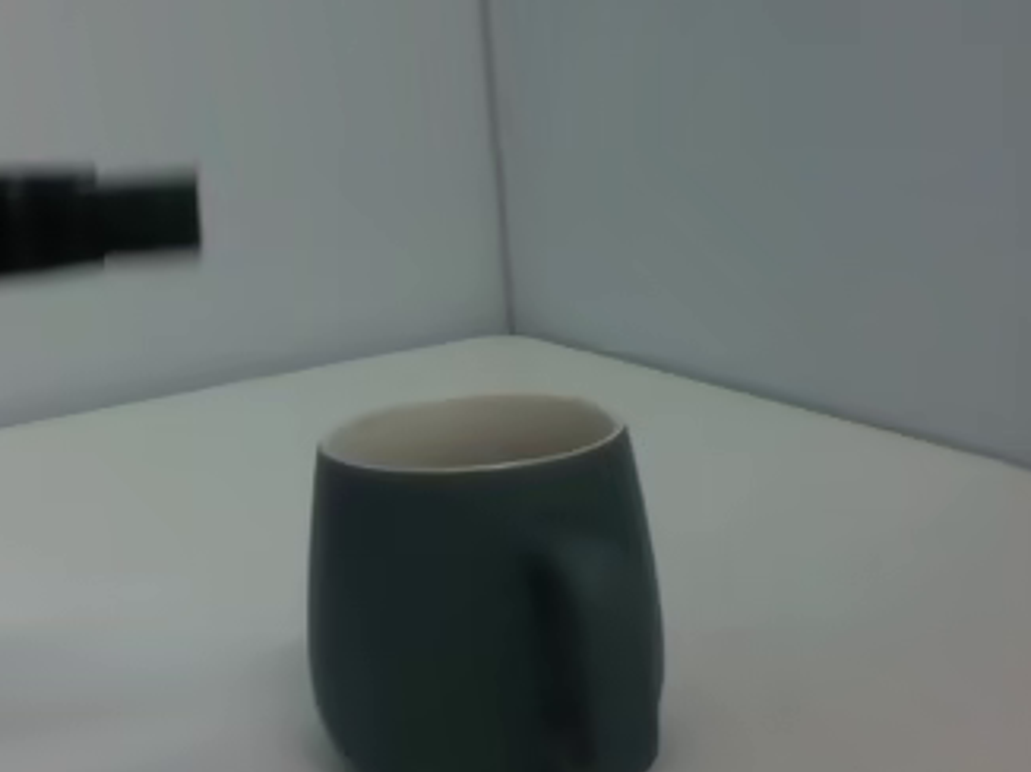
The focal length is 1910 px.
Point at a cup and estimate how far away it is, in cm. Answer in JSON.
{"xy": [482, 561], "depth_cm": 45.6}
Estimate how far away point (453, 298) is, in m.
0.992
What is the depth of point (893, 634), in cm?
56.7
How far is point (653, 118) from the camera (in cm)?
86.2
